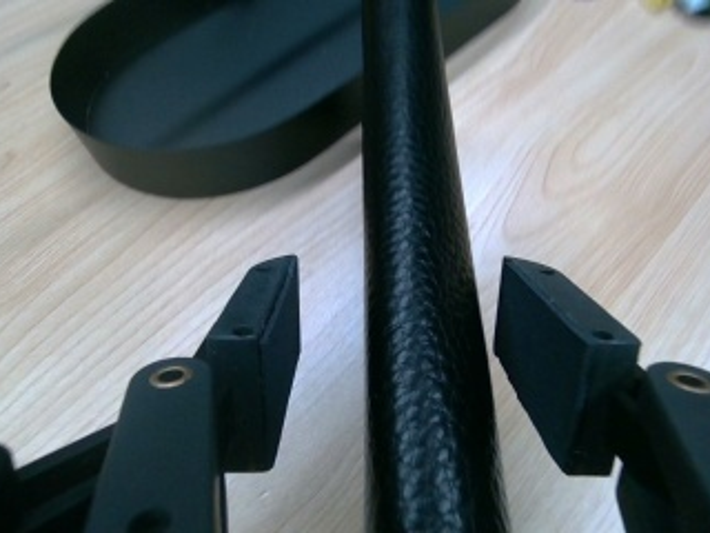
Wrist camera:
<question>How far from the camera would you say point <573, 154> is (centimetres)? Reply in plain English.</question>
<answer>I'd estimate 21.7 cm.</answer>
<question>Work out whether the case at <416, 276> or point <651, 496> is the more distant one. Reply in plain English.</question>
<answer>The case at <416, 276> is further.</answer>
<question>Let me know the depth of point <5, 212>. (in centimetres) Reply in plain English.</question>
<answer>The depth is 22.4 cm.</answer>
